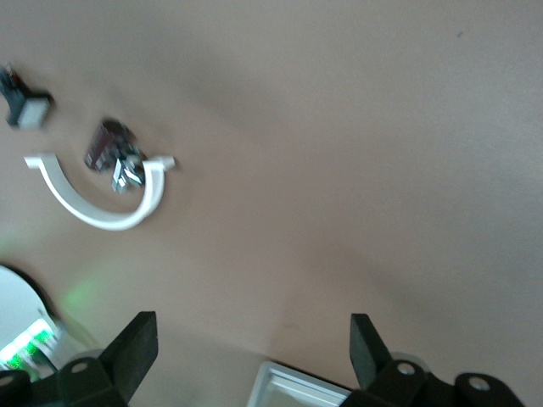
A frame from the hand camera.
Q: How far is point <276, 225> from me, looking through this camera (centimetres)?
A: 39.0
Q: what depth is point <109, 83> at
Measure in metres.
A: 0.361
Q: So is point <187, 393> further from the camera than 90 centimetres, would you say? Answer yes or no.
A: no
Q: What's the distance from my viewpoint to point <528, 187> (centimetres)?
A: 30.8
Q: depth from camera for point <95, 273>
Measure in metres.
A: 0.500
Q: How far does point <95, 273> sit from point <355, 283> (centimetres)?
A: 38.5
